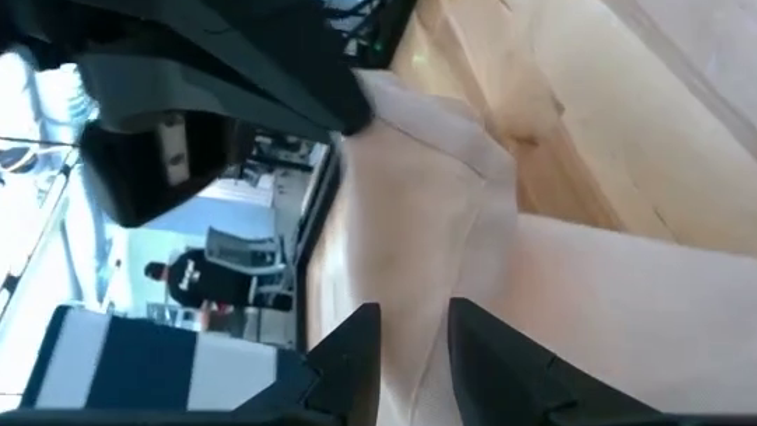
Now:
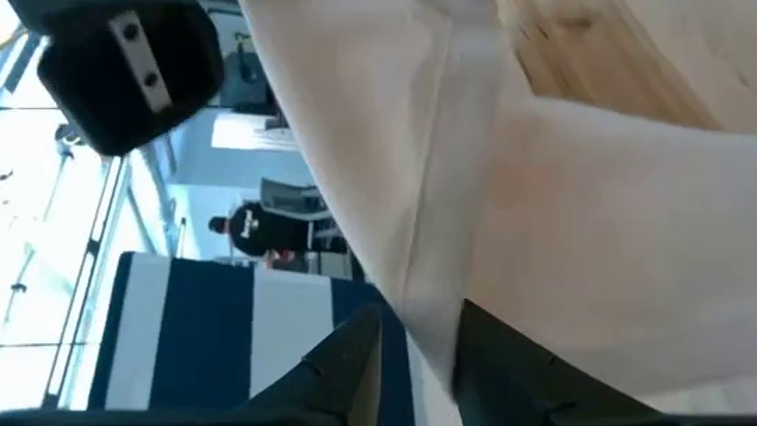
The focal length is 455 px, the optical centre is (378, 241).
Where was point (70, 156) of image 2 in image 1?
[1, 183]
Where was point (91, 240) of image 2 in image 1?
[10, 275]
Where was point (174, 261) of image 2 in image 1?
[113, 320]
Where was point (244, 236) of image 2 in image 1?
[182, 287]
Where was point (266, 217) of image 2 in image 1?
[208, 268]
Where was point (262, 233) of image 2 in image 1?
[202, 285]
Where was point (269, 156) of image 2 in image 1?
[221, 206]
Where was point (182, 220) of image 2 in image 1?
[117, 262]
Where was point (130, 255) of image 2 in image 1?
[66, 309]
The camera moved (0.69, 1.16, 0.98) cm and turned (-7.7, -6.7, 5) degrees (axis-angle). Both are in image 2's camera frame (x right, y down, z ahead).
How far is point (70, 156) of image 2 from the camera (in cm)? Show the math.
Match in image 1: (1, 183)
Lens distortion: small
Without the rotation = (1, 183) rotated by (7.7, 6.7, -5) degrees = (71, 156)
Disparity in x = 71 - 70 = 1 px, too small to triangulate
Estimated depth ~ 383.8 cm
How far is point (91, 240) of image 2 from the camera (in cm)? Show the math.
Match in image 1: (10, 275)
Lens distortion: small
Without the rotation = (10, 275) rotated by (7.7, 6.7, -5) degrees = (94, 241)
Disparity in x = 94 - 91 = 3 px, too small to triangulate
Estimated depth ~ 366.8 cm
